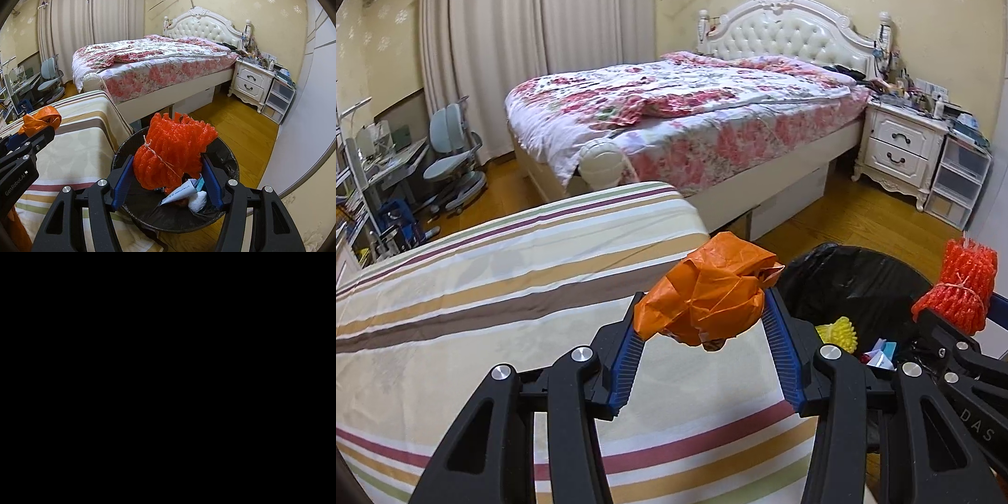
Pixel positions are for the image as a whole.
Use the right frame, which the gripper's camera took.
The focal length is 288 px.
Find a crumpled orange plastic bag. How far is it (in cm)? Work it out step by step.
Pixel: (709, 294)
Edge pixels: (679, 262), (739, 334)
Apparent size = √((739 - 679)² + (334 - 262)²) = 94 px
Actual size ≈ 3.3 cm
Distance = focal length × actual size / apparent size = 288 × 3.3 / 94 = 10.1 cm
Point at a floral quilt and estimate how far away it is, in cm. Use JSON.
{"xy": [683, 110], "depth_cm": 70.9}
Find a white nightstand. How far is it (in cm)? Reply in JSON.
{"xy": [903, 147], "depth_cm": 134.8}
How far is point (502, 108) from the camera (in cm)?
197.7
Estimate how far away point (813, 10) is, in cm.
162.1
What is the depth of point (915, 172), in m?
1.349
